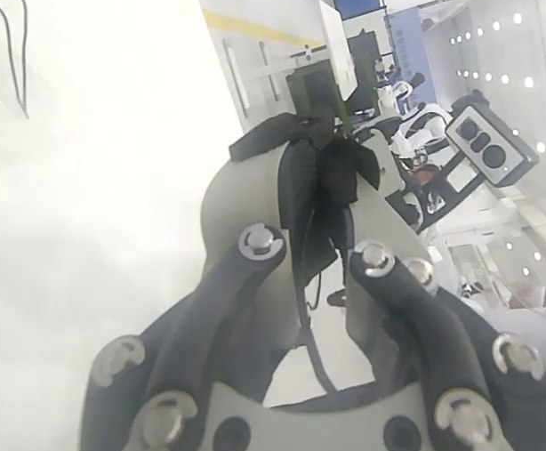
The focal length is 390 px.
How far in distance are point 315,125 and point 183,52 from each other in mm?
566

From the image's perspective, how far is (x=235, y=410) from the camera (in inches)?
2.80

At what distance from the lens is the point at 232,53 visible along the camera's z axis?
234.2 cm

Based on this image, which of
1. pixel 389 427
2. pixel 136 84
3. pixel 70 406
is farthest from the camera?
pixel 136 84

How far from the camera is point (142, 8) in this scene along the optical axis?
21.03 inches

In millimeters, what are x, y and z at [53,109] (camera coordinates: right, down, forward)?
(-202, -115, 392)

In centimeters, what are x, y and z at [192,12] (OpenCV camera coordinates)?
(-13.5, -37.2, 65.2)

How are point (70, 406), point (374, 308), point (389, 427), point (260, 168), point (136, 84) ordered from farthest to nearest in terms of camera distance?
1. point (136, 84)
2. point (70, 406)
3. point (260, 168)
4. point (374, 308)
5. point (389, 427)

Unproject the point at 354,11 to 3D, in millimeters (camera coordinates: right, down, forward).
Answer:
(1241, -3267, 5391)

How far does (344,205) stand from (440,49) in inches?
283.76

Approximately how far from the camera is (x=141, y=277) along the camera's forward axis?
1.541 ft

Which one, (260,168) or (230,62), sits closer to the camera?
(260,168)

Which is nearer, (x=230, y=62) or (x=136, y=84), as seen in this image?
(x=136, y=84)

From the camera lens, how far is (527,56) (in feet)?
17.744

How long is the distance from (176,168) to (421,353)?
1.692 feet

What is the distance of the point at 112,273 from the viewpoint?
1.424ft

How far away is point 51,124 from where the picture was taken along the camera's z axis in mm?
388

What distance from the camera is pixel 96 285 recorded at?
0.414m

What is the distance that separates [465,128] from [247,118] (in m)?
2.209

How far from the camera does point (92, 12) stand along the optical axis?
0.450m

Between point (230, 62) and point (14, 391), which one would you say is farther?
point (230, 62)

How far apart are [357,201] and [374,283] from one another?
0.032 m
